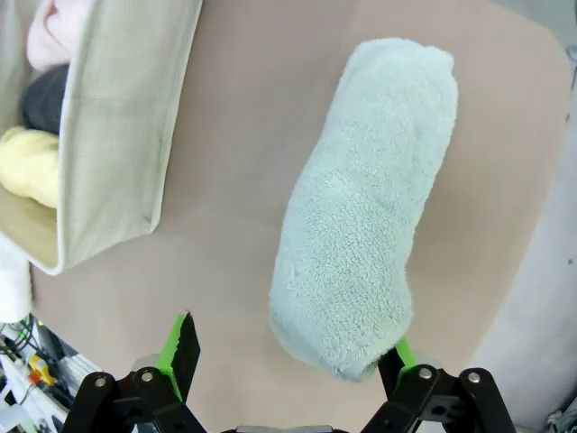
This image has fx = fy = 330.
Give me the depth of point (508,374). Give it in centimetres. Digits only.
112.7
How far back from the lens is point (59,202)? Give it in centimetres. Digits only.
19.4
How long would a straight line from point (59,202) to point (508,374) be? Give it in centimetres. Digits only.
164.4
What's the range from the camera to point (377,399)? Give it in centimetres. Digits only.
32.0
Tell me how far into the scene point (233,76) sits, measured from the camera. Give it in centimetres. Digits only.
27.7
